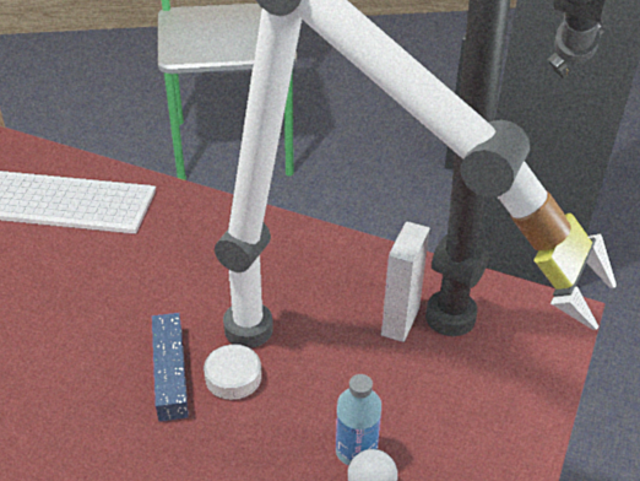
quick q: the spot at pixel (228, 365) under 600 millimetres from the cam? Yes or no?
No.
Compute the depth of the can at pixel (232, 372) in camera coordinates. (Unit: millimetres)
1237 millimetres.
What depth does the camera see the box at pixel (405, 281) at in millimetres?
1249 millimetres.
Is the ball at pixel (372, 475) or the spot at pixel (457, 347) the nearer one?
The ball at pixel (372, 475).
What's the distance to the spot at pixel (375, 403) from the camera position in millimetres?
1095 millimetres.
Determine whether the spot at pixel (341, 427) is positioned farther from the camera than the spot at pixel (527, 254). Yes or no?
No.
